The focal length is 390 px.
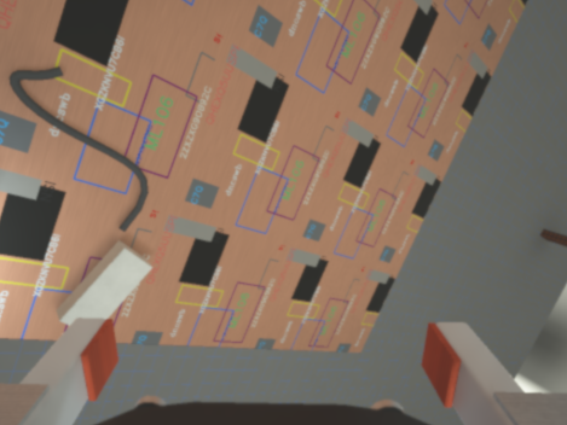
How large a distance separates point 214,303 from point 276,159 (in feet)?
0.594

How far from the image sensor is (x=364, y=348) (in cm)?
208.0

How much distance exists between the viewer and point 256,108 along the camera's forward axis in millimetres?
411

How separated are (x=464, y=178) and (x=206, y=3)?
2036 millimetres

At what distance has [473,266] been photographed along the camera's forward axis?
251.3 centimetres

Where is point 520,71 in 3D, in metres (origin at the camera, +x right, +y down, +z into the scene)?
(1.184, -0.698, 2.108)

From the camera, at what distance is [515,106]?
219.1 centimetres

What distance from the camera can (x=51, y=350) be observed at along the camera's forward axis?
0.293ft

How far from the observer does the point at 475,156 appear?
2.117 metres

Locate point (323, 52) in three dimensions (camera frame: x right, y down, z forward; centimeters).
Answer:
(4.2, -17.1, 44.0)

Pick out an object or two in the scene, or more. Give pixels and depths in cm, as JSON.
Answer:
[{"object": "block", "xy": [105, 285], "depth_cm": 34.7}]

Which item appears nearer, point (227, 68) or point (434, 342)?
point (434, 342)

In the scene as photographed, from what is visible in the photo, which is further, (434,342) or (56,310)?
(56,310)

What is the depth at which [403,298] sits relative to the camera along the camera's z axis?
2.149 meters

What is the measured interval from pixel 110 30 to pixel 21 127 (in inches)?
4.02

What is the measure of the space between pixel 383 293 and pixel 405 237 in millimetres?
101

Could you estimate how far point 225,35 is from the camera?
0.369 metres
